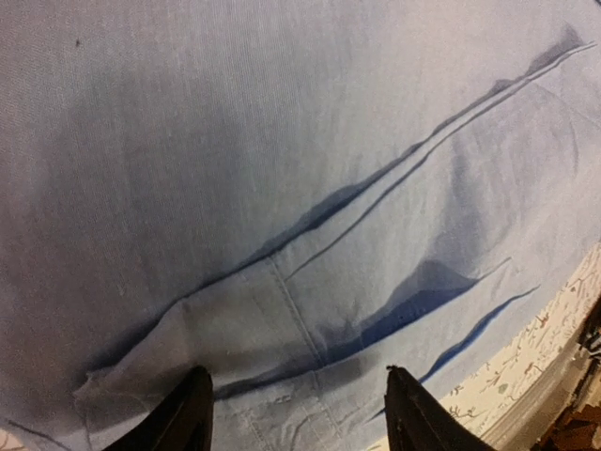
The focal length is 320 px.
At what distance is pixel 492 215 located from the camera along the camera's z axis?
0.436 ft

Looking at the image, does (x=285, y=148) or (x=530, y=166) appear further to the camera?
(x=530, y=166)

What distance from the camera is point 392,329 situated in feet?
0.41

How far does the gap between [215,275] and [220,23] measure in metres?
0.07

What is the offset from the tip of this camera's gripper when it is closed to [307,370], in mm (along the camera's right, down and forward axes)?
(3, 4, 18)

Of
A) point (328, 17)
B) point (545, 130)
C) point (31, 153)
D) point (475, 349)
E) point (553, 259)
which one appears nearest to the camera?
point (31, 153)

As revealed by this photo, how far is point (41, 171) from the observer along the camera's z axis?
2.48 inches

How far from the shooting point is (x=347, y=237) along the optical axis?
0.10 m

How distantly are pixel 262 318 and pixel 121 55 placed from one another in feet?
0.28

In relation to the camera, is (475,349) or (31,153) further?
(475,349)

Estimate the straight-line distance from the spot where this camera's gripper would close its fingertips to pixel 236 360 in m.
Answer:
0.02

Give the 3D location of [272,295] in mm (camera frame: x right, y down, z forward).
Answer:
(-8, 23, 98)

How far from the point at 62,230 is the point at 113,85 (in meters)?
0.04

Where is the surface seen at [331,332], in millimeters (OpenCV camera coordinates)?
(12, 40, 111)

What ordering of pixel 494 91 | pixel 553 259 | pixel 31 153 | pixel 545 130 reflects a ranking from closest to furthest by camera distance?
pixel 31 153
pixel 494 91
pixel 545 130
pixel 553 259

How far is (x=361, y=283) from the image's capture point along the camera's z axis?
0.364ft

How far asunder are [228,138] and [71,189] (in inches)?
1.73

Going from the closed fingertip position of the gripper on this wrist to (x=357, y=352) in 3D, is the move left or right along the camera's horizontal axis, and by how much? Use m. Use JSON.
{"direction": "right", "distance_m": 0.023}

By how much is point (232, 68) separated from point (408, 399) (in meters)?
0.10

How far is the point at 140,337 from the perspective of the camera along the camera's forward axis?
0.276 ft

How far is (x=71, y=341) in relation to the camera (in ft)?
0.25

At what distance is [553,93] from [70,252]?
24.5cm

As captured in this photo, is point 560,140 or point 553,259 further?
point 553,259

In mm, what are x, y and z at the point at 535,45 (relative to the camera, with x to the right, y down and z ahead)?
(135, -100, 128)

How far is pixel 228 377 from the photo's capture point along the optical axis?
0.323 feet

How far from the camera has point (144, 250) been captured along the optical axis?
0.08m

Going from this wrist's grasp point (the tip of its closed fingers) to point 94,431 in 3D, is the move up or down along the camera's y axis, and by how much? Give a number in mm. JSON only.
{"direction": "down", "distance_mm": 26}
